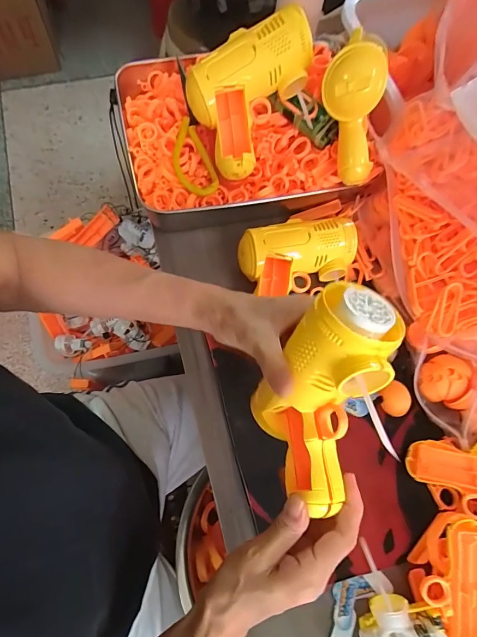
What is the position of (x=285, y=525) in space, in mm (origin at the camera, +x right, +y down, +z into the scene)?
(32, 146, 228)

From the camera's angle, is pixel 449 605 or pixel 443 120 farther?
pixel 443 120

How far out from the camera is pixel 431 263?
0.402 m

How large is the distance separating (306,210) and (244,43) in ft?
0.589

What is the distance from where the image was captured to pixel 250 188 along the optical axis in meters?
0.475

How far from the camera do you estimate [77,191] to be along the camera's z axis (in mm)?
1349

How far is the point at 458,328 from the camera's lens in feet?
1.262

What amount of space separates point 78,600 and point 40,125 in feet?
5.490

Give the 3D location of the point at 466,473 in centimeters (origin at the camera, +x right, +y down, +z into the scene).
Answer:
(22.5, 15.8, 34.7)

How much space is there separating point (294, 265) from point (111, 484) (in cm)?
30.7

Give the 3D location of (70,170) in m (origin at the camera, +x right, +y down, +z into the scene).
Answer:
(-0.619, -0.513, 1.351)

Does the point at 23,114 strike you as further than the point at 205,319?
Yes

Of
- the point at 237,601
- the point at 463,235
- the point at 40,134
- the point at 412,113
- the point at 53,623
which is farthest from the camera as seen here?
the point at 40,134

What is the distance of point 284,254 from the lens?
0.420m

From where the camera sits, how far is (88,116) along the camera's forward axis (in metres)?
1.480

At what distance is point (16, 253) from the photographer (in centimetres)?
29.5

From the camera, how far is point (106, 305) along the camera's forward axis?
1.054ft

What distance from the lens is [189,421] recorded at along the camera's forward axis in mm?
485

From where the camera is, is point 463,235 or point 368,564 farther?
point 463,235

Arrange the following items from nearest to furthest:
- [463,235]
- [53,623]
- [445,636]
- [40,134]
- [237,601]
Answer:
[53,623], [237,601], [445,636], [463,235], [40,134]

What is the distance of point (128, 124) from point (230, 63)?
15.2cm

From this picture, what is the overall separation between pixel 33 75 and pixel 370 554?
1892mm

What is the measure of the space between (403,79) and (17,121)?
1.445 metres
